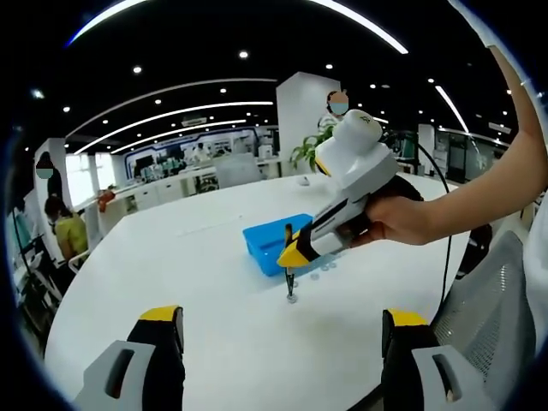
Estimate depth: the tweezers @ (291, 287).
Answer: approximately 0.256 m
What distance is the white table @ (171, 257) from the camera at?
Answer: approximately 0.392 m
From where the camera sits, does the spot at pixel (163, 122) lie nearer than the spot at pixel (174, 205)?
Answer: no
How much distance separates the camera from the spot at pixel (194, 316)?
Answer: approximately 0.233 m
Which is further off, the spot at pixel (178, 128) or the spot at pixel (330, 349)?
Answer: the spot at pixel (178, 128)
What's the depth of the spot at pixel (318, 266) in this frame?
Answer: approximately 0.337 m
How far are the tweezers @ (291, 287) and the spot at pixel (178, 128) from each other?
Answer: approximately 5.730 m
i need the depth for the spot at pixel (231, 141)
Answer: approximately 4.807 m
